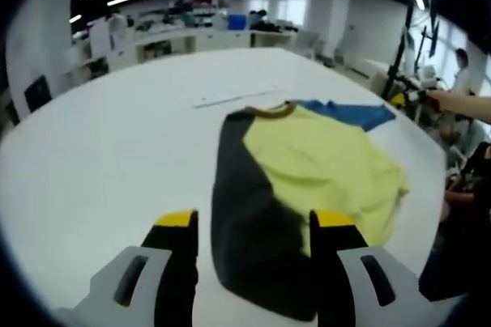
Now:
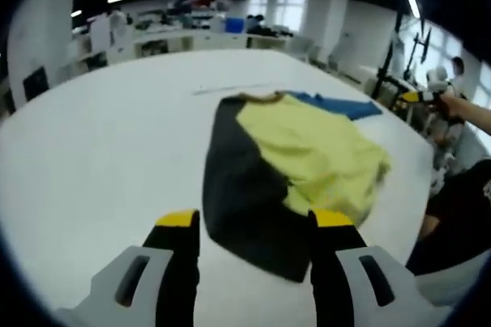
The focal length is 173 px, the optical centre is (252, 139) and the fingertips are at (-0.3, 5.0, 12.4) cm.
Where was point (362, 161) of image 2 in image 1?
[381, 185]
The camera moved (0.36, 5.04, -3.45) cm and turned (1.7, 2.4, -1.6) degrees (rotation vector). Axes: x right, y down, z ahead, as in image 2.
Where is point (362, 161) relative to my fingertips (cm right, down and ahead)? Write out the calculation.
In image 1: (381, 185)
Lens distortion: too large to triangulate
Depth by eye: about 25.0 cm
Right of the camera: about 18.8 cm
Down from the camera: about 3.8 cm
From the fingertips = (right, down, depth) - fingertips = (18.8, 3.8, 25.0) - (-0.3, 5.0, 12.4) = (19.1, -1.2, 12.6) cm
Between the fingers? no
